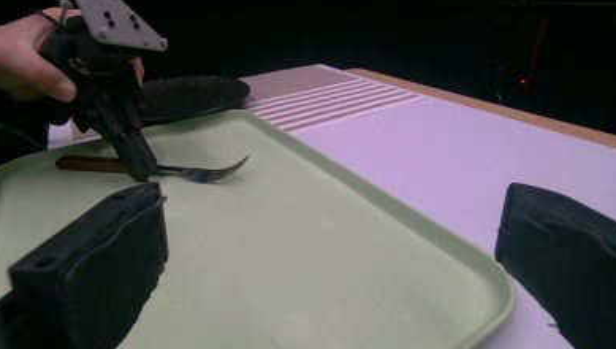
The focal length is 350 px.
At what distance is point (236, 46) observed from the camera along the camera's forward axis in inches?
30.19

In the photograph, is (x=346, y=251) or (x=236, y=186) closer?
(x=346, y=251)

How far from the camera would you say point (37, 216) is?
260 millimetres

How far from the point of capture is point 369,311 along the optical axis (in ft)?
0.593

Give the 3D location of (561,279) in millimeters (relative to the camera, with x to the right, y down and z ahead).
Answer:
(52, 22, 72)

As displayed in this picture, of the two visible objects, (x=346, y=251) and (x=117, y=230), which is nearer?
(x=117, y=230)

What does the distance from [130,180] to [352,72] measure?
0.481 m

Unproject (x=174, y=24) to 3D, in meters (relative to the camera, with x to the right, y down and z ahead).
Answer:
(-0.263, -0.296, 0.669)

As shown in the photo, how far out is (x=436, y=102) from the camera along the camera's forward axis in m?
0.494

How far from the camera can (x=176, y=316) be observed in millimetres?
180

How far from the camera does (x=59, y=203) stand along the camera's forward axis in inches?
10.85

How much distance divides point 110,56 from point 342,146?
22.7 centimetres

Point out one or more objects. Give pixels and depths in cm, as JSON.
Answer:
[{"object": "fork", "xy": [206, 172], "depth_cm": 30.6}]

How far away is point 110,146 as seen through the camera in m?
0.360

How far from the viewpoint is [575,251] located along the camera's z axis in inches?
2.67

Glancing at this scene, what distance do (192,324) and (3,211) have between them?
0.206 m

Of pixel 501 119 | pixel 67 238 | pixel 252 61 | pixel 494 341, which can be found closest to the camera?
pixel 67 238

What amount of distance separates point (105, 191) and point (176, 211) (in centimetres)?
8.0
